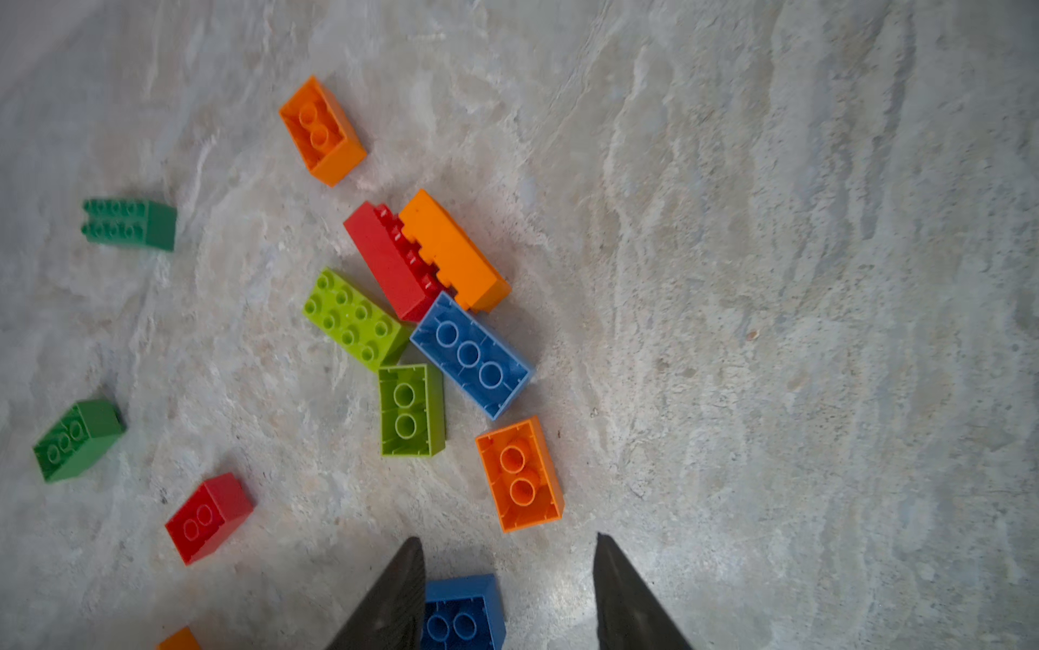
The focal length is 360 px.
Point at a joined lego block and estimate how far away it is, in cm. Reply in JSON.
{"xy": [514, 450], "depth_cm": 19.6}
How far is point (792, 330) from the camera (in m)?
0.176
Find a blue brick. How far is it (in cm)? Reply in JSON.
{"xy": [463, 348], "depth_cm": 19.5}
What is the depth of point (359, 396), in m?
0.239
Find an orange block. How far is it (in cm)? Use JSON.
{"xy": [449, 249], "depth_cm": 19.1}
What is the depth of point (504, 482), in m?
0.196
